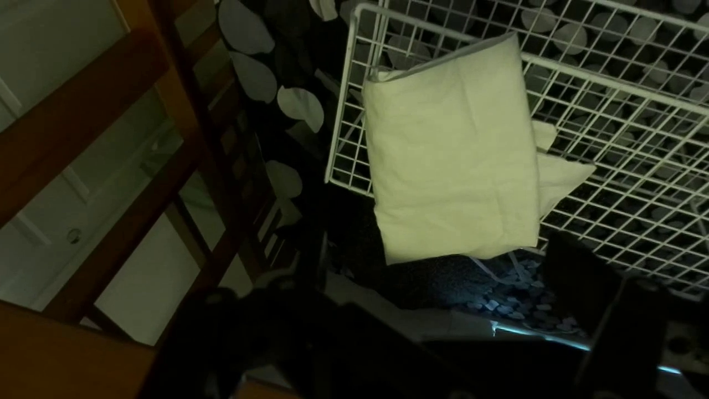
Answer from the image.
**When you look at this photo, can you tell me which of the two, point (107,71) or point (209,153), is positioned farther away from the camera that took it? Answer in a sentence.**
Point (209,153) is the farther one.

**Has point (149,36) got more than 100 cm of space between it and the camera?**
No.

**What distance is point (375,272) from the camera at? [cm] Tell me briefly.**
Looks like 115.8 cm.

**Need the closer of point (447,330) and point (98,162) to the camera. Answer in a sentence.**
Point (98,162) is closest.

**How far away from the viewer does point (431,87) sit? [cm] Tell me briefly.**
36.4 cm from the camera.

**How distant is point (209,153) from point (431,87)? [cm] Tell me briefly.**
Close to 80.5 cm.

